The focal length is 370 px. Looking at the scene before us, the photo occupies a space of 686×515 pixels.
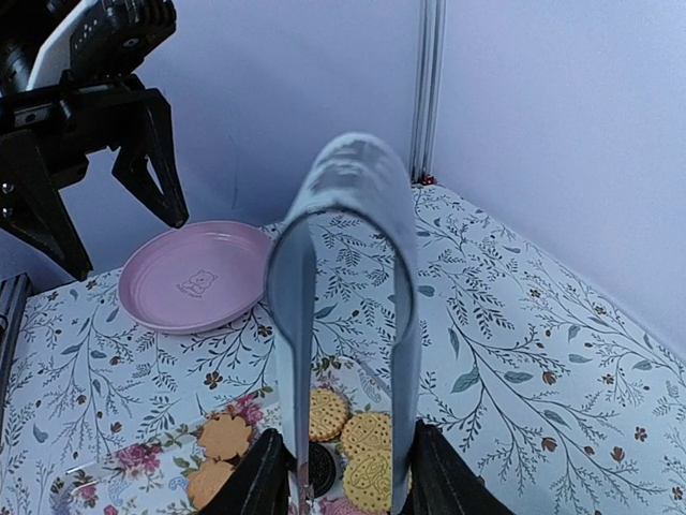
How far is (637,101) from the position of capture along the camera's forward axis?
301 mm

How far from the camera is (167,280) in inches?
16.27

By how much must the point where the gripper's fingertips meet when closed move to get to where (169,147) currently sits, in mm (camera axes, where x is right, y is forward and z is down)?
(-105, 101, -116)

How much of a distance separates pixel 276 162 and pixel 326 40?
208mm

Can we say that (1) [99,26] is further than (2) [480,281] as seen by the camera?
No

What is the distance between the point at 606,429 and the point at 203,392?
374 mm

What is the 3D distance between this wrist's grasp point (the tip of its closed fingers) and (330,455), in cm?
17.6

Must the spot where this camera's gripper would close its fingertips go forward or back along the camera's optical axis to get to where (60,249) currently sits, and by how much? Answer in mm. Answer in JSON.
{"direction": "forward", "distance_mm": 50}

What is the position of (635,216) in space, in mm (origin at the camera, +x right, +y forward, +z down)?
(357, 348, -48)

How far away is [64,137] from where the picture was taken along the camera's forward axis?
154 millimetres

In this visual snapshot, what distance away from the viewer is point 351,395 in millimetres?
299

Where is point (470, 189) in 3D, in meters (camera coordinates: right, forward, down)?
(0.219, 0.603, -0.114)

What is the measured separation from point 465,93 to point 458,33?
0.342 feet

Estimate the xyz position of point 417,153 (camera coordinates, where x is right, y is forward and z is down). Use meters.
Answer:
(0.140, 0.671, -0.193)

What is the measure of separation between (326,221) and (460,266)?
203 mm

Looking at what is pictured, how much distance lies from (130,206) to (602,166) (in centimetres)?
64.9

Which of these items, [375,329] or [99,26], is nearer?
[99,26]

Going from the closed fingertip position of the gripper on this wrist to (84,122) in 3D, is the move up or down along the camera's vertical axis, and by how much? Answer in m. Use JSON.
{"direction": "up", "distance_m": 0.126}

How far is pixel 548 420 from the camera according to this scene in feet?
0.883

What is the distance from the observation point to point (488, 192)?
56.9cm

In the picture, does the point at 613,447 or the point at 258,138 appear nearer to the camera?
the point at 613,447

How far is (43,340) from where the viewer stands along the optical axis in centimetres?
32.5

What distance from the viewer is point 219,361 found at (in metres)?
0.329

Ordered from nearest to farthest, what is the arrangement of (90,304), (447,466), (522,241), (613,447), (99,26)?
(447,466) < (99,26) < (613,447) < (90,304) < (522,241)

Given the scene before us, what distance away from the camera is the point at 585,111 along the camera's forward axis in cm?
36.8

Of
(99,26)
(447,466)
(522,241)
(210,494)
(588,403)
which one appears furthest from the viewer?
(522,241)

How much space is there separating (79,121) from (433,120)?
0.589 m
